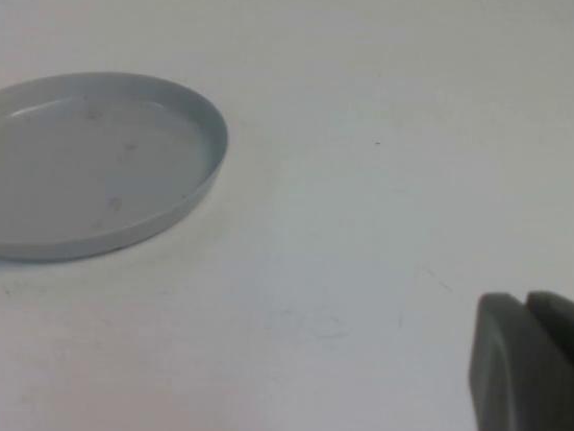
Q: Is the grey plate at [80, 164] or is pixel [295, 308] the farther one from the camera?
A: grey plate at [80, 164]
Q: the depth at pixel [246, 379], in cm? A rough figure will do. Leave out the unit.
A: 26
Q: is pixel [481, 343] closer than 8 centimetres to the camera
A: Nope.
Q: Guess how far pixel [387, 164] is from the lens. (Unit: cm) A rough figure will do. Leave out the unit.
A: 38
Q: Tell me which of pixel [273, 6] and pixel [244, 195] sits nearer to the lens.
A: pixel [244, 195]
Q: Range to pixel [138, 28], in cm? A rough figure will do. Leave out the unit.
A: 51
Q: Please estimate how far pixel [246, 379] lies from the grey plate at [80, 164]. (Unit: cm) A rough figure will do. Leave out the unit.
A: 17
